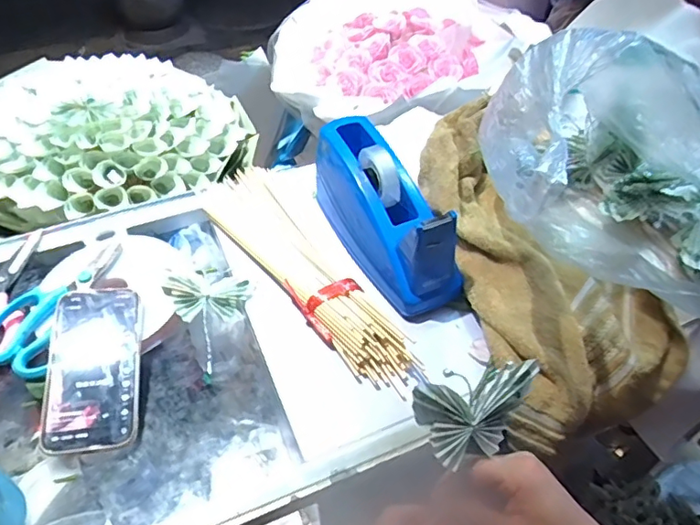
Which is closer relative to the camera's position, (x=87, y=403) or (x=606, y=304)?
(x=87, y=403)

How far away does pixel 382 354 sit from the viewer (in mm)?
490

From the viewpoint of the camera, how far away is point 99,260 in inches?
21.85

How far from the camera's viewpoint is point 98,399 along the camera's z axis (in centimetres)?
45.0

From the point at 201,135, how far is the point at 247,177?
0.25 m

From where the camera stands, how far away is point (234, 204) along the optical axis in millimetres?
632

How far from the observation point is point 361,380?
1.609 ft

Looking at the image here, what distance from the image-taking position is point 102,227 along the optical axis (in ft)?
2.03

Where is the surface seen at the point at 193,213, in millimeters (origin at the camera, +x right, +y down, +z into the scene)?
(-185, -58, 638)

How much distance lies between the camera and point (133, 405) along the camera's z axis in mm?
450

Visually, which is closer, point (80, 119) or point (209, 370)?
point (209, 370)

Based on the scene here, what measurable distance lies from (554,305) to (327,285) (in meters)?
0.21

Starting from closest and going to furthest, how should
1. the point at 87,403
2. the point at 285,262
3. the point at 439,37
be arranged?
1. the point at 87,403
2. the point at 285,262
3. the point at 439,37

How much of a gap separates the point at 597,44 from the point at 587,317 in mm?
230

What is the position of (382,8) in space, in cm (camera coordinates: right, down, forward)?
(6.7, -52.8, 112.6)

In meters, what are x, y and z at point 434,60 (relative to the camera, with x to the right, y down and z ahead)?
(0.145, -0.348, 0.935)

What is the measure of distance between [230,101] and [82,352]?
638 millimetres

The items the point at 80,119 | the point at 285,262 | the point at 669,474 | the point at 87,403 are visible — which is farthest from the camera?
the point at 669,474

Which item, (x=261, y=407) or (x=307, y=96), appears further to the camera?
(x=307, y=96)

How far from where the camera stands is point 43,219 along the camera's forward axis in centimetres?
78.0

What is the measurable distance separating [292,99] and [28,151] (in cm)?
41.6

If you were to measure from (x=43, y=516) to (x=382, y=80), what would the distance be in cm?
77.1

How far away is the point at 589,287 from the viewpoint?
49.2cm
